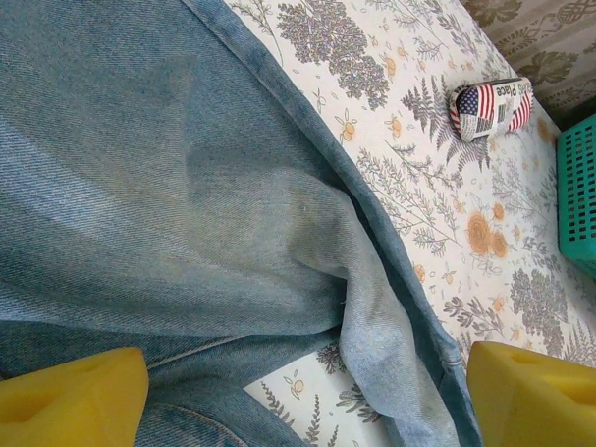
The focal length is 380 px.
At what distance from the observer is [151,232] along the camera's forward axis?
17.8cm

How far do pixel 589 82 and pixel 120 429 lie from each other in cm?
69.0

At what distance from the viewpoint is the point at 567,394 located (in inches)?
2.70

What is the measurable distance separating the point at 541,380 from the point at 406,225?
264mm

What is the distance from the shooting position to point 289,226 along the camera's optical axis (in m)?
0.229

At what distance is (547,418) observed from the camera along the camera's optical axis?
0.211 feet

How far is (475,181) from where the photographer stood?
1.348 feet

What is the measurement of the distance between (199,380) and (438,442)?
16.1 cm

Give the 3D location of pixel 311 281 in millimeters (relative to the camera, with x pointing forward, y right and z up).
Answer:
(239, 9, -36)

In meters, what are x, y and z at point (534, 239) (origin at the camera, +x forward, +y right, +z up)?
(0.478, 0.298, -0.020)

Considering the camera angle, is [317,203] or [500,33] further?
[500,33]

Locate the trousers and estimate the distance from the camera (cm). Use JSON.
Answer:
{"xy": [176, 184], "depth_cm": 19.3}

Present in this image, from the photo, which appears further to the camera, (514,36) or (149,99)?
(514,36)

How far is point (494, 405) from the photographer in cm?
8.1

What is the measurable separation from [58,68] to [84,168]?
4.6cm

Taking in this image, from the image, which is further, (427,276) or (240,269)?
(427,276)

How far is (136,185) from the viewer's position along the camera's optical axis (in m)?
0.177

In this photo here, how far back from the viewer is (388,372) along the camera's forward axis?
0.231m
